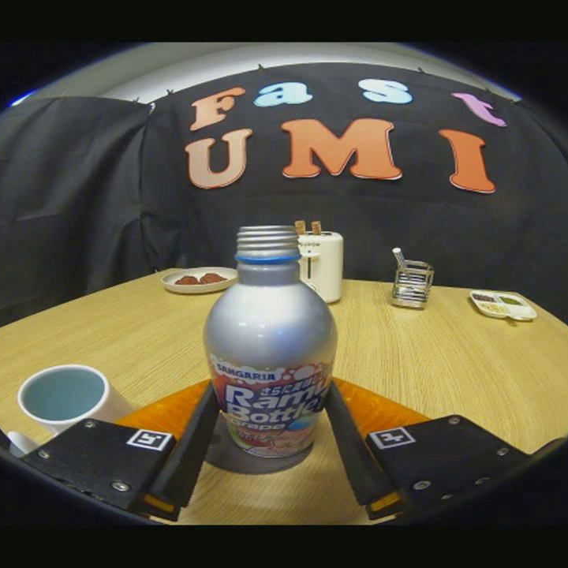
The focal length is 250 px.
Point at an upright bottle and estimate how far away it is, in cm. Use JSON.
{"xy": [270, 340], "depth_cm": 10.1}
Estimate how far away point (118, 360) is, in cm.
31.6
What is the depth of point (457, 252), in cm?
59.7
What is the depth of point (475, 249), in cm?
56.3
